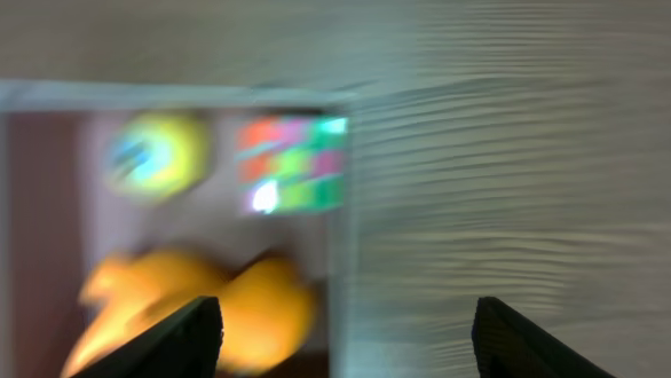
Has point 128,38 got more than 20 centimetres of space between it and the camera? -> Yes
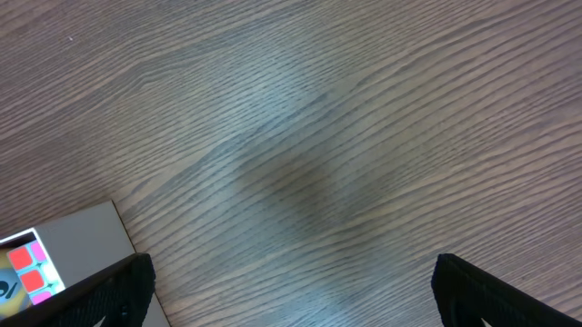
Has point 221,143 got more than 70 centimetres of space between it and the camera? -> No
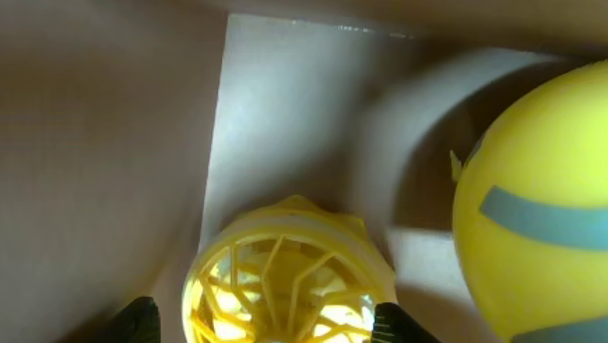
Has point 435,87 got more than 30 centimetres of space between it and the camera? -> No
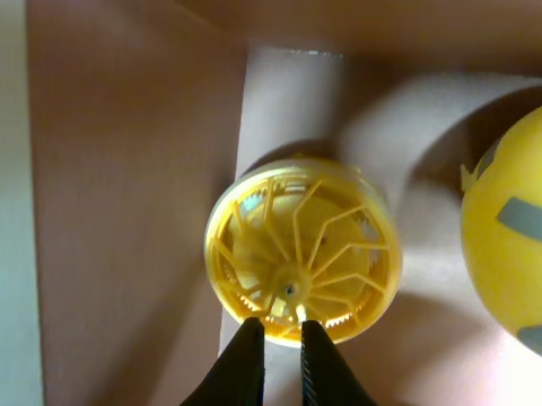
Has point 403,285 got more than 30 centimetres of space between it and the camera? -> No
